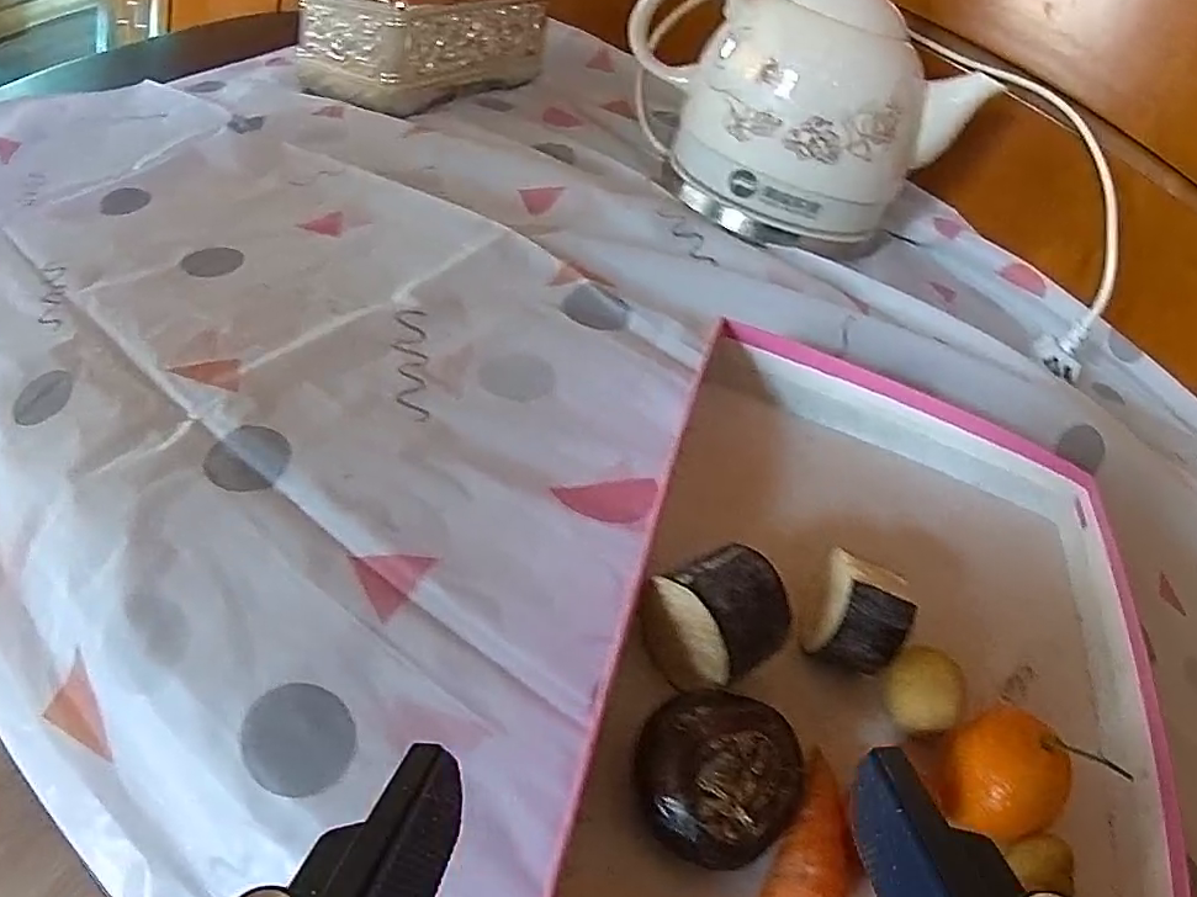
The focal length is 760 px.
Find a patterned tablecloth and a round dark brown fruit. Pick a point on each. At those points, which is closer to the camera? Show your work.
Patterned tablecloth: pixel (266, 389), depth ≈ 24.3 cm
Round dark brown fruit: pixel (719, 796), depth ≈ 16.8 cm
Comparison: 16.8 < 24.3
Closer to the camera: round dark brown fruit
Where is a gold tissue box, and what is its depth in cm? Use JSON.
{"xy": [420, 35], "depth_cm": 40.1}
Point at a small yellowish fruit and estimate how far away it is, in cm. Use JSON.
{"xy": [926, 691], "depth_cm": 20.9}
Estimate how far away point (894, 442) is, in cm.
31.2
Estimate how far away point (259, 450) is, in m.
0.224
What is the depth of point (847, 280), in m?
0.402
